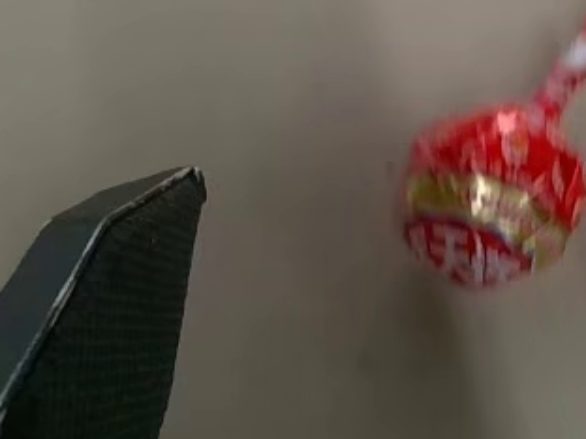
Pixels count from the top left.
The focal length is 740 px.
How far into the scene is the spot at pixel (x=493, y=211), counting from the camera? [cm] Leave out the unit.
9.2

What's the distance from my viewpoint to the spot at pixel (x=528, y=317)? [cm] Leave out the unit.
10.6

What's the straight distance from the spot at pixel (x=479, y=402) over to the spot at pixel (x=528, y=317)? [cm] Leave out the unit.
1.4

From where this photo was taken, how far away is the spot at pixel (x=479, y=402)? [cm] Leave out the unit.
10.5

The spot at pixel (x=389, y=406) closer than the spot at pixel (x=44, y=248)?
No

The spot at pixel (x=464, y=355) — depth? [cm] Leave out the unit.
10.7

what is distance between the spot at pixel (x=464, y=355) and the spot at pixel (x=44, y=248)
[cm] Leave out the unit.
5.9

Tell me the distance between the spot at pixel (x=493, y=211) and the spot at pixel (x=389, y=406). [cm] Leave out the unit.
3.3

